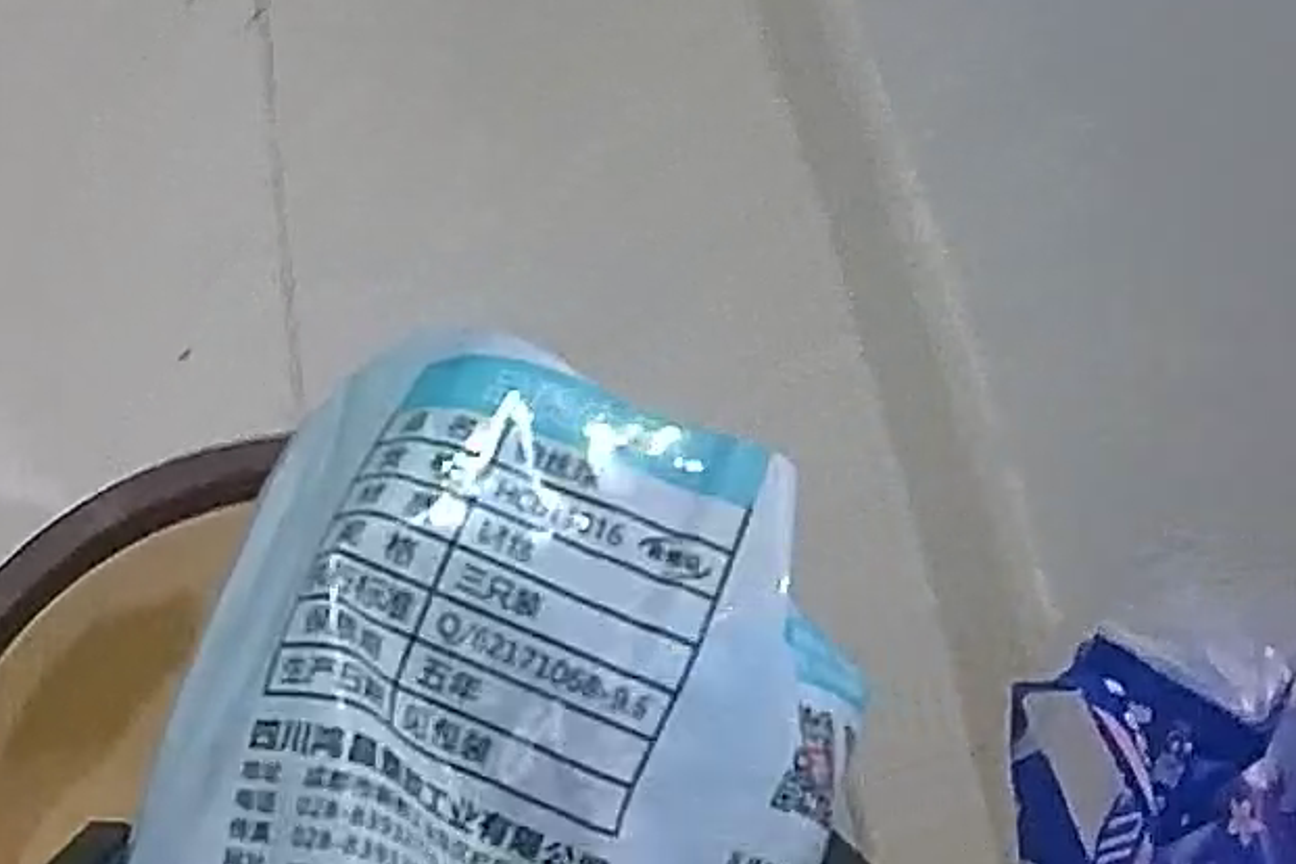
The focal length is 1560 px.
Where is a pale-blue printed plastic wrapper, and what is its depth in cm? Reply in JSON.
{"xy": [493, 785], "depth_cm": 12.0}
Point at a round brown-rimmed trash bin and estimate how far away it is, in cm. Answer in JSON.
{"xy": [30, 721], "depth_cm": 38.7}
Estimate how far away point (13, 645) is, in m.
0.367
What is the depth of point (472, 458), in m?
0.128
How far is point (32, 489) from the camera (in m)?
0.656
